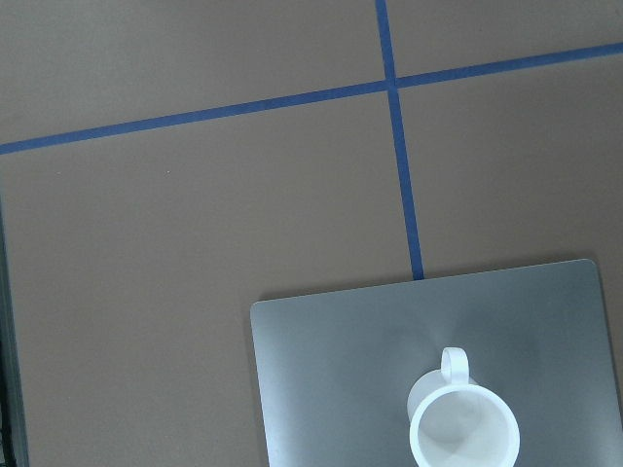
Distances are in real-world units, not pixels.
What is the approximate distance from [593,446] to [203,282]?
36.9 centimetres

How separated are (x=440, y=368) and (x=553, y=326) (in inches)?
4.05

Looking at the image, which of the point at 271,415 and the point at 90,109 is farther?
the point at 90,109

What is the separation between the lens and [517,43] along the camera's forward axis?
0.404 metres

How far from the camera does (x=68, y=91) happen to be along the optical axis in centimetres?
44.6

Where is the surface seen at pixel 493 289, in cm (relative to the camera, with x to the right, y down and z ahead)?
(15.9, 4.7, 39.5)

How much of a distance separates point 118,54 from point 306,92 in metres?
0.190

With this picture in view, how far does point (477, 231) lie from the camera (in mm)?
405

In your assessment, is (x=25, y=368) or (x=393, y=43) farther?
(x=25, y=368)

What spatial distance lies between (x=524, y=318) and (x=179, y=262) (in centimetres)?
31.6

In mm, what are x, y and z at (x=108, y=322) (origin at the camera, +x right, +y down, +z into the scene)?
(-196, 84, 436)

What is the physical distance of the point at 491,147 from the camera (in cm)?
40.5

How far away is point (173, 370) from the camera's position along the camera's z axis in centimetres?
42.8

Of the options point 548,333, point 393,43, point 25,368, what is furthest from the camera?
point 25,368

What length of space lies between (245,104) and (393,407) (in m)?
0.309

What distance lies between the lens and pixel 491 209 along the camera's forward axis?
40.4cm

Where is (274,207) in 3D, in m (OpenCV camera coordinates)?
(-0.035, -0.026, 0.424)

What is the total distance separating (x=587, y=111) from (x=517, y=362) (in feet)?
0.752

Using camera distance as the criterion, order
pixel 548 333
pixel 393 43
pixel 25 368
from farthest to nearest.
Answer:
pixel 25 368, pixel 393 43, pixel 548 333

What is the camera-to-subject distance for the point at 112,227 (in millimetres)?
438

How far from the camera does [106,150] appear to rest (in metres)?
0.441

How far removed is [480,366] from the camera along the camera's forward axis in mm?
394

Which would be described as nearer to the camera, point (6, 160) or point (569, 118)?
point (569, 118)
